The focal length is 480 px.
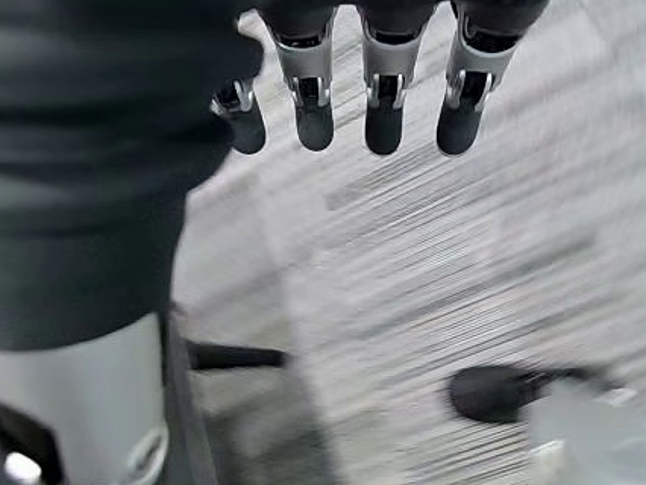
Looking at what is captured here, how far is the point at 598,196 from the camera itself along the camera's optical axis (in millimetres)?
579

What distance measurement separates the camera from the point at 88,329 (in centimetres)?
7.5

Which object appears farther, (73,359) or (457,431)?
(457,431)

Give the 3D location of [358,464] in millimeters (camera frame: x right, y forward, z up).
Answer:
(49, 637, -301)

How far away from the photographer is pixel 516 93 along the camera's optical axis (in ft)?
2.144

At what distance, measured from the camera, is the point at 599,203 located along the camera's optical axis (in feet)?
1.890

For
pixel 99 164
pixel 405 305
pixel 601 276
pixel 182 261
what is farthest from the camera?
pixel 182 261

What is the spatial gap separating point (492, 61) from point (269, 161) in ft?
2.277

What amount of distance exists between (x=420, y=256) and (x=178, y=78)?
618 millimetres

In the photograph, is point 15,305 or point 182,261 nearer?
point 15,305

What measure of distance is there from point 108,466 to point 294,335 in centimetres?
64.7

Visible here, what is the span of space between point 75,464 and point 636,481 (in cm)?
30.1

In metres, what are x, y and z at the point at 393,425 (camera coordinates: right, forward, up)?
(0.095, 0.626, -0.244)

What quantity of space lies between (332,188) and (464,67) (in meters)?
0.599

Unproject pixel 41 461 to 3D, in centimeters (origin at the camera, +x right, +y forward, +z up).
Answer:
(-4.6, 8.1, -3.6)

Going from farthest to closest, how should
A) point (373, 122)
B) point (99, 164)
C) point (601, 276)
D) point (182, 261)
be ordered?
point (182, 261) → point (601, 276) → point (373, 122) → point (99, 164)

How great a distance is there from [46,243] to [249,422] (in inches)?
28.47

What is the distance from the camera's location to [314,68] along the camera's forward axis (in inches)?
5.75

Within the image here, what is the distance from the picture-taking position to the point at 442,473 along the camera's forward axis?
0.586 metres

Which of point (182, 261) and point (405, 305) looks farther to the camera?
point (182, 261)

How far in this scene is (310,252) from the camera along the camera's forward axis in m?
0.745

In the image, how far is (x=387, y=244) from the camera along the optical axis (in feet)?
2.256

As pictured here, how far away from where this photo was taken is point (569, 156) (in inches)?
23.81
